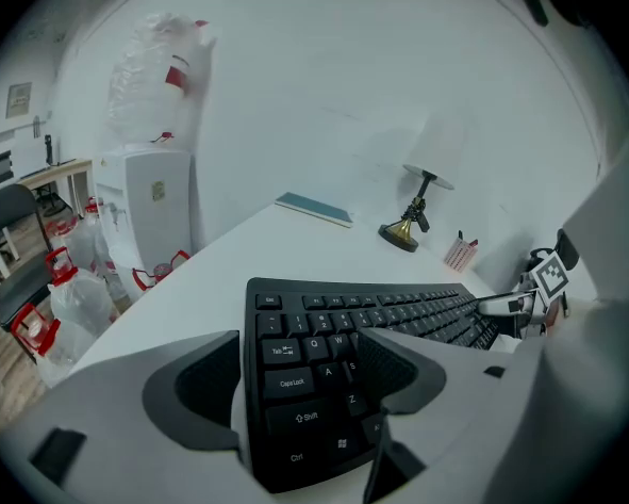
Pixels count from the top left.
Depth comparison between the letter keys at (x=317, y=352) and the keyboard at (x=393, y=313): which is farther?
The keyboard.
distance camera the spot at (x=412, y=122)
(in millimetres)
Approximately 381 mm.
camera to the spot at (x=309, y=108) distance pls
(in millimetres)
Approximately 400 mm.
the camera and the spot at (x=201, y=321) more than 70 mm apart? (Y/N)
Y.
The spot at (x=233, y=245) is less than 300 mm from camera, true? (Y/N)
Y.
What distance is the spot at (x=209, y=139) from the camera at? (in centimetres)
Approximately 45.7 cm.
